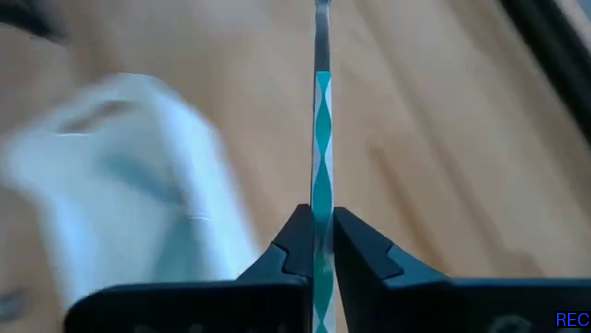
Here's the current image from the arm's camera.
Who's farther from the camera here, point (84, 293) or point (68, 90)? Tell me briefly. The more distant is point (68, 90).
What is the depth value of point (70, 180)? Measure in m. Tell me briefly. About 0.279 m.
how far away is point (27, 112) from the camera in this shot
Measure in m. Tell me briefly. Estimated at 0.302 m.
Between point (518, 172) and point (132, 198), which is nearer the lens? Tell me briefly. The nearer one is point (518, 172).
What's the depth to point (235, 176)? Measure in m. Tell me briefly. It's 0.254 m away.
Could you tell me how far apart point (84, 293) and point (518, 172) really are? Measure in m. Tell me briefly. Best guess: 0.348 m.
